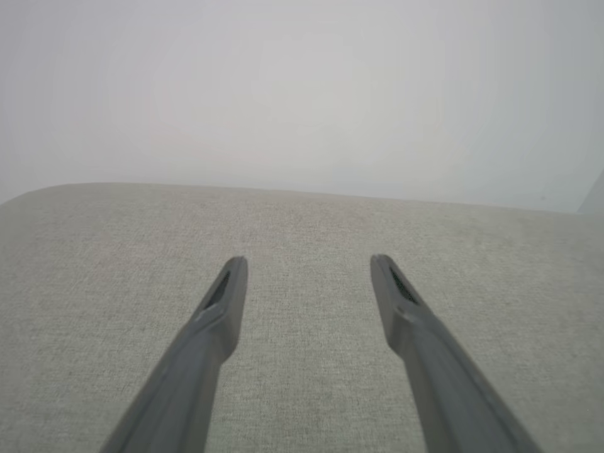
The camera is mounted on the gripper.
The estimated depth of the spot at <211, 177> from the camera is 22.7 in.
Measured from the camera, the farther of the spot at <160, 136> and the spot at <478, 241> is the spot at <160, 136>.
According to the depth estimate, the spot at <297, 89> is 19.8 in from the camera.
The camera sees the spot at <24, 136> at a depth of 20.3 in.
